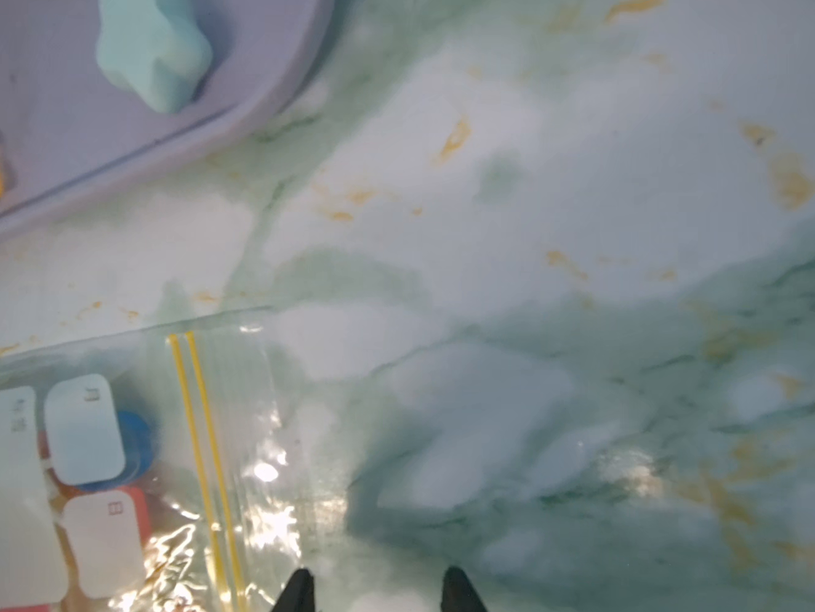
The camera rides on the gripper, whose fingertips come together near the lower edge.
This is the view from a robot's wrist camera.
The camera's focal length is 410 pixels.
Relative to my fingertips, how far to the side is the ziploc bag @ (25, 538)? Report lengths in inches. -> 3.7 in to the left
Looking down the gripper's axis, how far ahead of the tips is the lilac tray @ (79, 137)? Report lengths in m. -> About 0.058 m
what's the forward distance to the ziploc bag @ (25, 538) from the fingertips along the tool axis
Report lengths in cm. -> About 1.8 cm
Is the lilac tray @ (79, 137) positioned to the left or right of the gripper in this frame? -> Left
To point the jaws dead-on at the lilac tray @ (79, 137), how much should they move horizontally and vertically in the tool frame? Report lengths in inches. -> 3.0 in to the left, 3.5 in up
